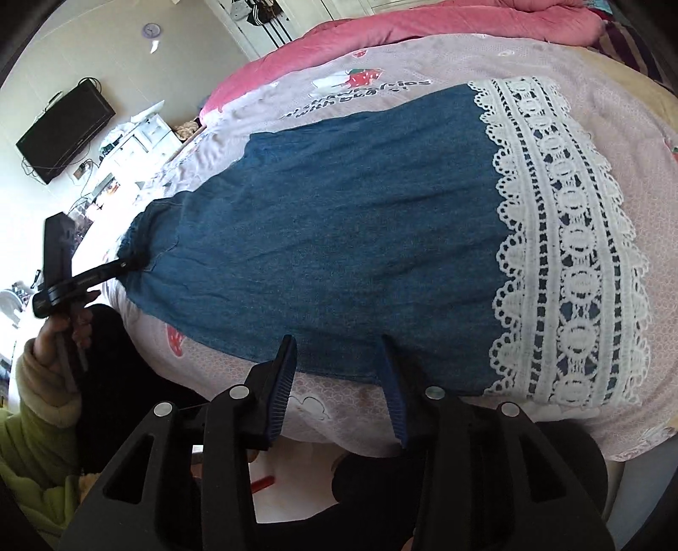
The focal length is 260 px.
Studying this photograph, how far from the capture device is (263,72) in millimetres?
653

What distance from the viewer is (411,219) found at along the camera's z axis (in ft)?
0.407

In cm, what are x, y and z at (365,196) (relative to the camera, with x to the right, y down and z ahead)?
(1.6, -4.7, 14.3)

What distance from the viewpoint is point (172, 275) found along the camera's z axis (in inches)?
8.27

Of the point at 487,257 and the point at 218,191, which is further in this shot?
the point at 218,191

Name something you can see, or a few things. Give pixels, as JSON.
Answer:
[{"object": "rose-pink quilt", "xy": [381, 38]}, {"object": "dark television", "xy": [63, 131]}, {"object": "pink strawberry-print bedsheet", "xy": [614, 140]}]

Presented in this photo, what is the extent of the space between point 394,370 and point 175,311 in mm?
189

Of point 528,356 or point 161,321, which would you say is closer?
point 528,356

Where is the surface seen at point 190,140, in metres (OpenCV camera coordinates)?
(-0.628, -0.591, 0.870)

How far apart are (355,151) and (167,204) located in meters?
0.265

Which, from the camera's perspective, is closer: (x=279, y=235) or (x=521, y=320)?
(x=521, y=320)

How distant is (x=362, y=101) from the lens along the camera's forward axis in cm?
26.8

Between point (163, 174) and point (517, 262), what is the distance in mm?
928

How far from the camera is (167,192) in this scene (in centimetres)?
46.8

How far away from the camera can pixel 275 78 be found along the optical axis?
2.078 ft

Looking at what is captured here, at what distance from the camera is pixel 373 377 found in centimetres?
11.1

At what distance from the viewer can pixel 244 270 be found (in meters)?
0.167

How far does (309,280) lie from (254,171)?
0.472ft
